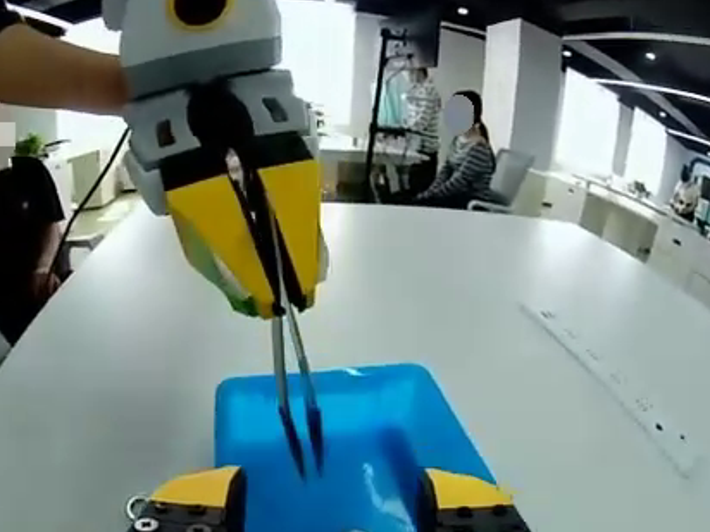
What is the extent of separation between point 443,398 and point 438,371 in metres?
0.110

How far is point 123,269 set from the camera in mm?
418

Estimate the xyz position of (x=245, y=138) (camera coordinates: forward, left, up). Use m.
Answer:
(0.135, 0.043, 0.052)

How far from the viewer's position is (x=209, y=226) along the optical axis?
98 millimetres

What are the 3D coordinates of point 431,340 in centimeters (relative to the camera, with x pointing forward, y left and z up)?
(33.5, -7.3, -6.9)

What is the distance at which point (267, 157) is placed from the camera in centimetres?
12.0

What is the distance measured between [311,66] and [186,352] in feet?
13.557

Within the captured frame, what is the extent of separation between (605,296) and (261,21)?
58.4 centimetres

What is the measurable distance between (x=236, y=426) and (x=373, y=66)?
4.399 meters

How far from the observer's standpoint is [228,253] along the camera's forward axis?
94mm

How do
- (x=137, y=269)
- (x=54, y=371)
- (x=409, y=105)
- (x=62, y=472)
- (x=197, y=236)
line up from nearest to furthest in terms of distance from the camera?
(x=197, y=236)
(x=62, y=472)
(x=54, y=371)
(x=137, y=269)
(x=409, y=105)

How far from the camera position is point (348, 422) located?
21.2cm

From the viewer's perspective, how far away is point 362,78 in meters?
3.849

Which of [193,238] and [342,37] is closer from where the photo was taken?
[193,238]

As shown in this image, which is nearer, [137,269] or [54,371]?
[54,371]

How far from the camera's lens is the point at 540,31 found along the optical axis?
319.6 centimetres

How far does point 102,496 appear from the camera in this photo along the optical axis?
5.50 inches
